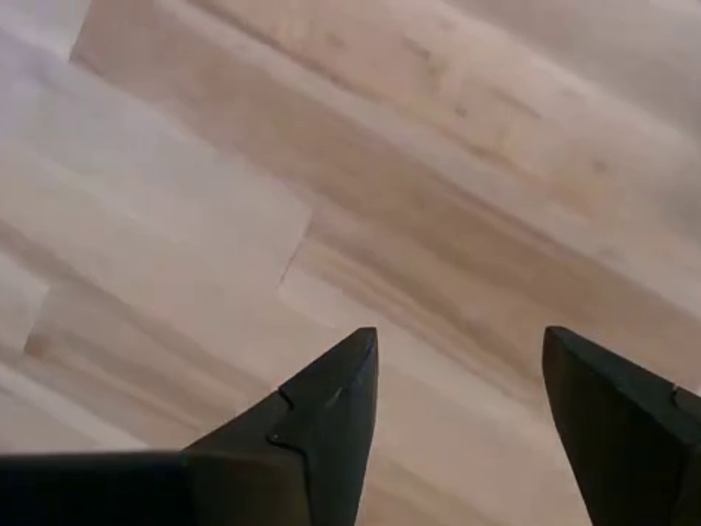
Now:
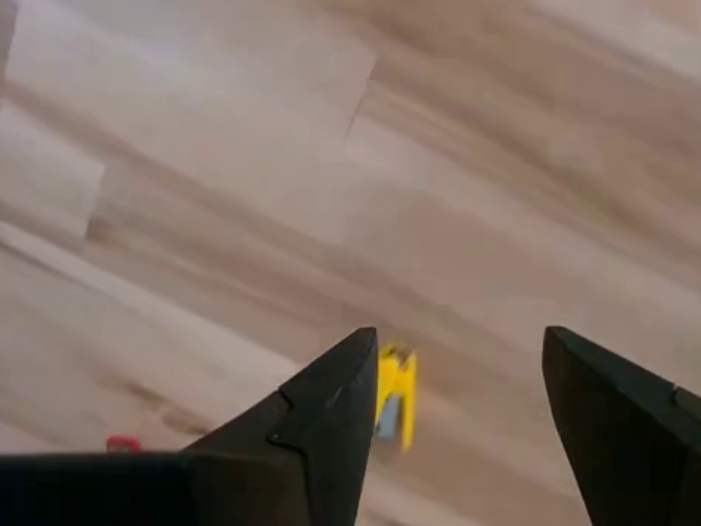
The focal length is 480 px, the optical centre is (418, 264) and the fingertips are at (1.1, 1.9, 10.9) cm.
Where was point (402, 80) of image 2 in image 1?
[335, 238]
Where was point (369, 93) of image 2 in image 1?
[304, 246]
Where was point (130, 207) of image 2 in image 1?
[73, 329]
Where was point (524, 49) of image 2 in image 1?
[446, 221]
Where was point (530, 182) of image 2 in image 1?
[446, 336]
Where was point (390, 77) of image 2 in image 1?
[324, 235]
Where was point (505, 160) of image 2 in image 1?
[424, 315]
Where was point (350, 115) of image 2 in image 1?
[285, 263]
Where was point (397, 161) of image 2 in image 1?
[326, 308]
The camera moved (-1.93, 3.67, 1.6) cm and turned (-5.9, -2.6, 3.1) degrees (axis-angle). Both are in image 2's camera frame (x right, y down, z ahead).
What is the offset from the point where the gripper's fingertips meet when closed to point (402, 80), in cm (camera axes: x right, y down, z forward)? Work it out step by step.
Match in image 1: (335, 238)
Lens distortion: small
Without the rotation = (335, 238) rotated by (5.9, 2.6, -3.1) degrees = (354, 192)
Disparity in y = 192 − 80 = 112 px
Pixels from centre = 192 − 264 = -72 px
Depth = (focal length × move down − pixels from centre × move ahead) ÷ disparity = (480 × 3.67 − (-72) × 1.6) ÷ 112 = (1761.6 − (-115.2)) ÷ 112 = 1876.8 ÷ 112 = 16.8 cm
Right of the camera = (x − centre x) × depth ÷ focal length = (402 − 418) × 16.8 ÷ 480 = -0.6 cm
Down from the camera = (y − centre y) × depth ÷ focal length = (80 − 264) × 16.8 ÷ 480 = -6.4 cm
Offset = (right, down, depth) − fingertips = (-0.6, -6.4, 16.8) − (1.1, 1.9, 10.9) = (-1.7, -8.3, 5.9) cm
Would the fingertips close on that exact spot? no
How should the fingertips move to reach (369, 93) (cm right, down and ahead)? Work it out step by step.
Match in image 1: (304, 246)
Lens distortion: small
Without the rotation = (304, 246) rotated by (5.9, 2.6, -3.1) degrees = (324, 202)
Disparity in y = 202 − 93 = 109 px
Pixels from centre = 202 − 264 = -62 px
Depth = (focal length × move down − pixels from centre × move ahead) ÷ disparity = (480 × 3.67 − (-62) × 1.6) ÷ 109 = (1761.6 − (-99.2)) ÷ 109 = 1860.8 ÷ 109 = 17.1 cm
Right of the camera = (x − centre x) × depth ÷ focal length = (369 − 418) × 17.1 ÷ 480 = -1.7 cm
Down from the camera = (y − centre y) × depth ÷ focal length = (93 − 264) × 17.1 ÷ 480 = -6.1 cm
Offset = (right, down, depth) − fingertips = (-1.7, -6.1, 17.1) − (1.1, 1.9, 10.9) = (-2.8, -8.0, 6.2) cm
Would the fingertips close on that exact spot? no
